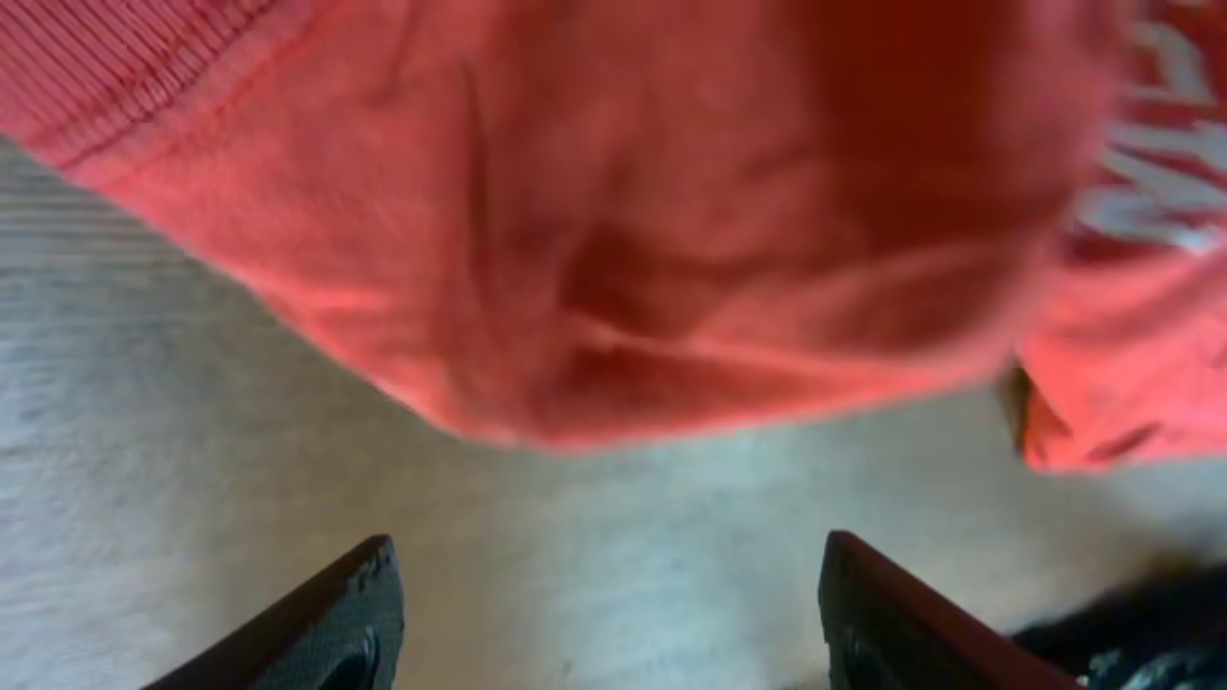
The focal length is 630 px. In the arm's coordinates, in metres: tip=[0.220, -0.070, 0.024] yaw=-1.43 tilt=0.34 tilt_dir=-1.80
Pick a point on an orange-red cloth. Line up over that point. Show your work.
Orange-red cloth: pixel (633, 219)
Going straight down, the gripper lands at: (557, 429)
Gap right in the image ≈ 0.017 m
Gap up in the image ≈ 0.039 m
Image right, in the arm's axes = (cos(yaw), sin(yaw)) = (cos(-1.43), sin(-1.43)) = (0.140, -0.990)
Image up, in the arm's axes = (-sin(yaw), cos(yaw)) = (0.990, 0.140)
Move = gap right × image right + gap up × image up = 0.017 × (0.140, -0.990) + 0.039 × (0.990, 0.140) = (0.041, -0.011) m
Target = tip + move = (0.220, -0.070) + (0.041, -0.011) = (0.261, -0.081) m
Distance to move = √(0.041² + (-0.011)²) = 0.042 m
Lined up already (within 0.02 m)? 0.042 ≥ 0.02, so no
